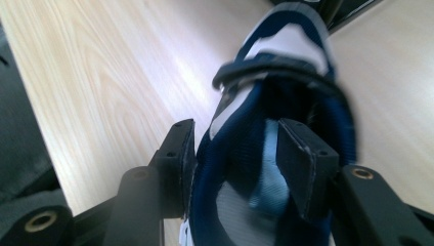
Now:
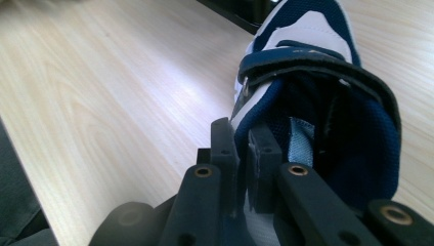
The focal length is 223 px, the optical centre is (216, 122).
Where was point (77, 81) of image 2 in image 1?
[107, 50]
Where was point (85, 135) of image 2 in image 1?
[112, 113]
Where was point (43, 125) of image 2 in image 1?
[66, 92]
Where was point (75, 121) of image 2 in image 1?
[102, 95]
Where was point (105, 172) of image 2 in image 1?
[131, 158]
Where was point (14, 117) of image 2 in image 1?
[36, 77]
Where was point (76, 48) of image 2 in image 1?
[109, 11]
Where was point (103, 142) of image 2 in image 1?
[131, 125]
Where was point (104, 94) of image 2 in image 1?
[137, 71]
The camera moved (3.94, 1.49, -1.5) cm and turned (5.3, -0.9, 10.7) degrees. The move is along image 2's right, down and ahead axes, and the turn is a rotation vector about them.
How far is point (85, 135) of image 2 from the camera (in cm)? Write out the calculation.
Match in image 1: (112, 113)
Lens distortion: small
Without the rotation = (112, 113) rotated by (-5.3, 0.9, -10.7) degrees = (118, 153)
Parallax in x = 118 − 85 = 33 px
Pixels from centre = 118 − 216 = -98 px
Depth = (focal length × move right − pixels from centre × move ahead) ÷ parallax = (223 × 3.94 − (-98) × (-1.5)) ÷ 33 = (878.62 − 147) ÷ 33 = 731.62 ÷ 33 = 22.2 cm
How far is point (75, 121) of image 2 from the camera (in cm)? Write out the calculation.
Match in image 1: (102, 95)
Lens distortion: small
Without the rotation = (102, 95) rotated by (-5.3, 0.9, -10.7) degrees = (106, 137)
Parallax in x = 106 − 75 = 31 px
Pixels from centre = 106 − 216 = -110 px
Depth = (focal length × move right − pixels from centre × move ahead) ÷ parallax = (223 × 3.94 − (-110) × (-1.5)) ÷ 31 = (878.62 − 165) ÷ 31 = 713.62 ÷ 31 = 23.0 cm
